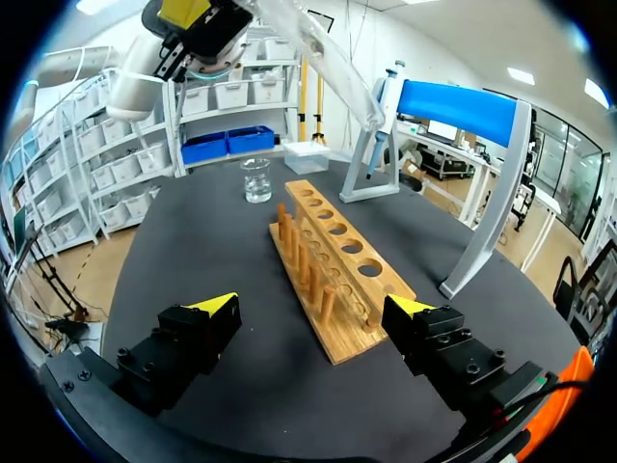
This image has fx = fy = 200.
Operator: Estimate depth: the surface at <452, 164>. (Unit: inches)
Robot: The camera is 102.7 in from the surface at <452, 164>.
Operator: Would the surface at <277, 244> be more than 8 in from the camera in this shot?
Robot: yes
Operator: Could you figure out which of the surface at <213, 307> and the surface at <476, 290> is farther away?
Robot: It's the surface at <476, 290>.
